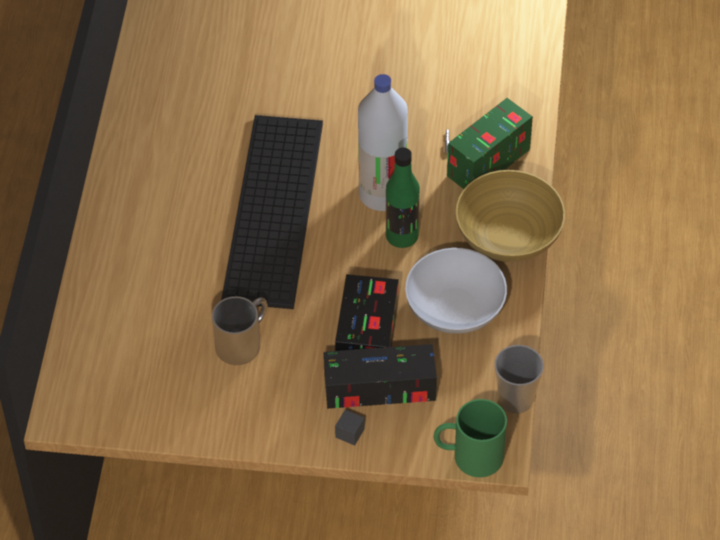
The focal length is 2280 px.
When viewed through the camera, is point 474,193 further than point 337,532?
No

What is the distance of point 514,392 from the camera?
12.659 feet

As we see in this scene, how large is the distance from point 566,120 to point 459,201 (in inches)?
45.51

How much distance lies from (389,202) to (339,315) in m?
0.220

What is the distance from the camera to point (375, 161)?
160.60 inches

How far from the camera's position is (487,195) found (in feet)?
13.706

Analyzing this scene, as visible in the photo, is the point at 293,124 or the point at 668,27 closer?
the point at 293,124

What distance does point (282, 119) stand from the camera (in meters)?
4.307

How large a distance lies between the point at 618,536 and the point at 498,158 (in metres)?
0.867

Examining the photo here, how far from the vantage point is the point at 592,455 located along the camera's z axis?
15.361ft

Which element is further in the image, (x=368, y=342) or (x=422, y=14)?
(x=422, y=14)

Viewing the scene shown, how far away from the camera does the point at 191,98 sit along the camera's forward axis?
4.358m

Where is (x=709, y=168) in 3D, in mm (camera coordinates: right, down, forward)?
(786, -228, 5132)

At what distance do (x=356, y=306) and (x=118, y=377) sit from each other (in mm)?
433

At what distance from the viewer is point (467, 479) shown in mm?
3847

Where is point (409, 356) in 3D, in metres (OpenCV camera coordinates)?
(0.085, 0.149, 3.909)

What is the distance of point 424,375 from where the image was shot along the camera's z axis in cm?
388.6
